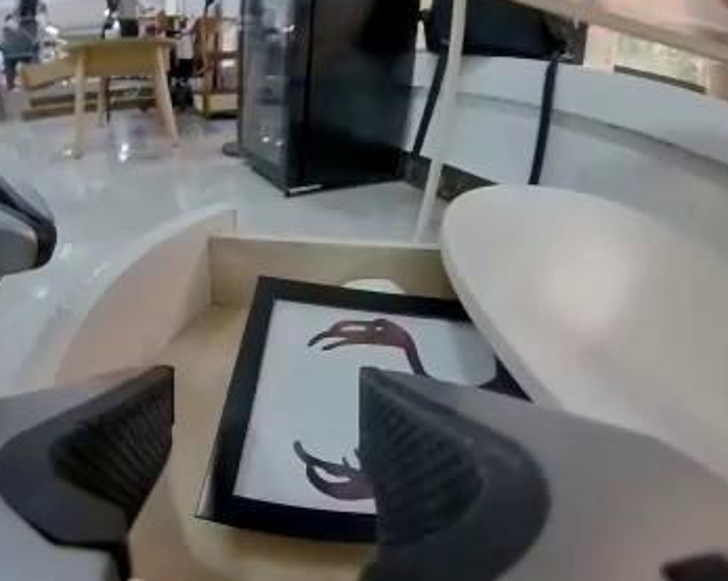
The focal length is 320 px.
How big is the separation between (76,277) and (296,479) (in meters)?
0.487

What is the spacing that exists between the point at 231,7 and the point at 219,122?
128.4cm

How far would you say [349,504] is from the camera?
16.1 cm

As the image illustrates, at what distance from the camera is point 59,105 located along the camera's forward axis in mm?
1626

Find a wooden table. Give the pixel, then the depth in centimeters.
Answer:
[112,61], 75.1 centimeters

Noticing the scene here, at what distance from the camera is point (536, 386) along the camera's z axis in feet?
0.460

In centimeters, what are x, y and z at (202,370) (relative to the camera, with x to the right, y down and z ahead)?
(-11.7, 6.5, 22.2)

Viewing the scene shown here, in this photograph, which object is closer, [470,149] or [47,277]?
[47,277]

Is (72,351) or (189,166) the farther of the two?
(189,166)

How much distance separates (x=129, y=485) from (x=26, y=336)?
16.42 inches

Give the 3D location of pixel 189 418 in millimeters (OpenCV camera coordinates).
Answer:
(-110, 92, 192)

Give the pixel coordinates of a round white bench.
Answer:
[653,324]

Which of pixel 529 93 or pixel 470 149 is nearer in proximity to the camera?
pixel 529 93

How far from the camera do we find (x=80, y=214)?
0.536 meters

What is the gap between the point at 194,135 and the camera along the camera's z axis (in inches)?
52.64

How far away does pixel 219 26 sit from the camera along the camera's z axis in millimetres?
1525

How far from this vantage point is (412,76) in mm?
836

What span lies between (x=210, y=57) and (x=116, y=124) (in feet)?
2.796

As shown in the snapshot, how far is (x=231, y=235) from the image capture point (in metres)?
0.247
